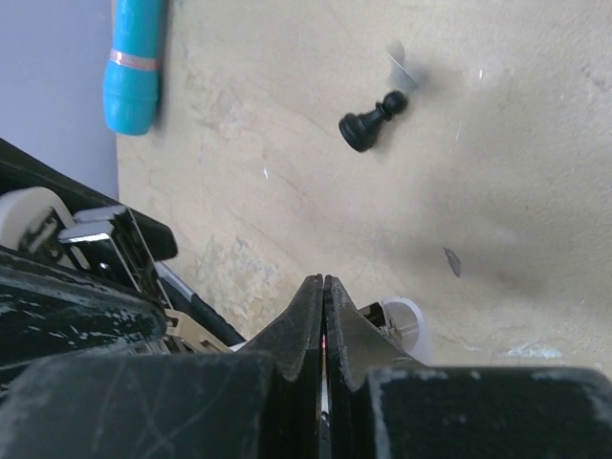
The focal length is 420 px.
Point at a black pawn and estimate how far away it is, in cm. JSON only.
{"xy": [358, 126], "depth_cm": 20.1}
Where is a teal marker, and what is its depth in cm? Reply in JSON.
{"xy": [130, 76], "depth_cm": 34.7}
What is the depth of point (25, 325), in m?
0.104
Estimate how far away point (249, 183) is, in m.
0.301
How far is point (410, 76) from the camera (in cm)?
19.4
